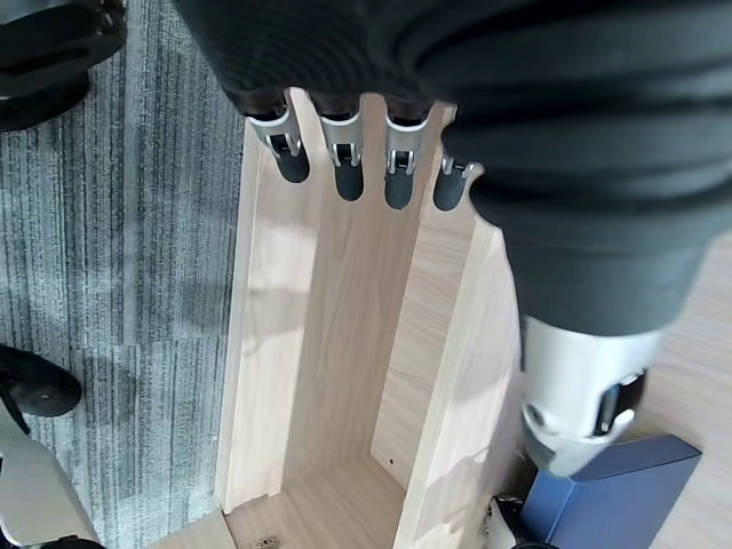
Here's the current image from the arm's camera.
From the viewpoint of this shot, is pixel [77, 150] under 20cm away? No
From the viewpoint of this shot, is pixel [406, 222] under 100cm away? Yes
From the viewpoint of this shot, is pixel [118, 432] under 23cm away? No
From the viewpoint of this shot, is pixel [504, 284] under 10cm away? No
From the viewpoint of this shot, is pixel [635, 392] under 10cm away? Yes
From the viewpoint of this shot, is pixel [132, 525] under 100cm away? Yes
